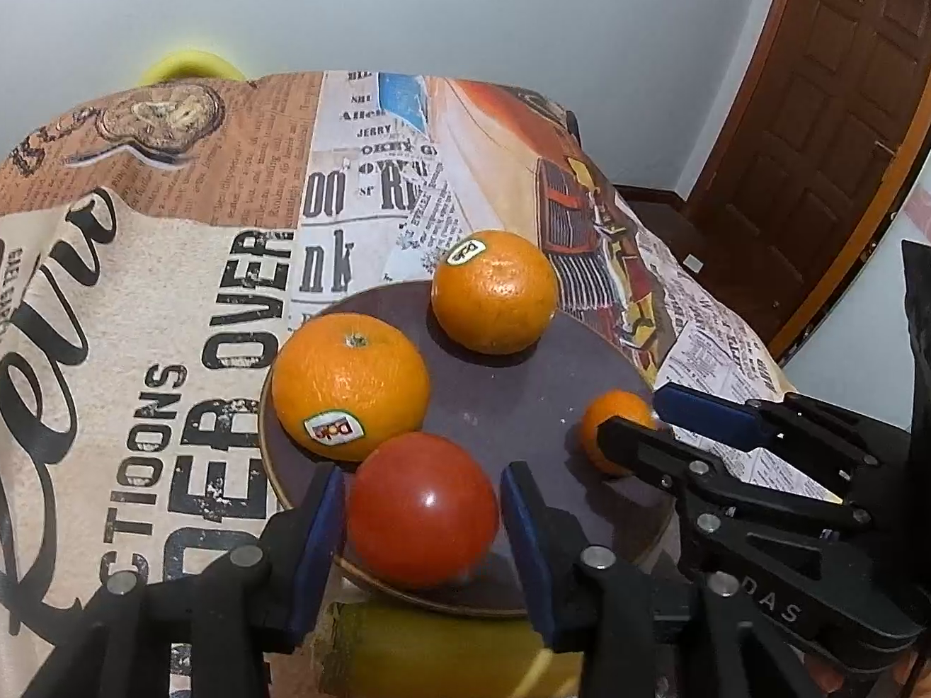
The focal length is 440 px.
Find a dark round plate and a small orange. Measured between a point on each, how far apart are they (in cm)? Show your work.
Dark round plate: pixel (520, 406), depth ≈ 21.8 cm
Small orange: pixel (496, 284), depth ≈ 21.0 cm
Offset across the image ≈ 6.2 cm
Depth offset = 21.8 - 21.0 = 0.8 cm
Straight-line distance = √(offset across the image² + depth offset²) = √(6.2² + 0.8²) = 6.3 cm
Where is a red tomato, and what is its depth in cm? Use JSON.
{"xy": [422, 508], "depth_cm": 10.6}
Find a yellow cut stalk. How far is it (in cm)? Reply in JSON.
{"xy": [374, 652], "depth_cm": 10.9}
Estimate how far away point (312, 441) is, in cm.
15.3
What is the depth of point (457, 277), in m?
0.215
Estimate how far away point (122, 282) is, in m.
0.216
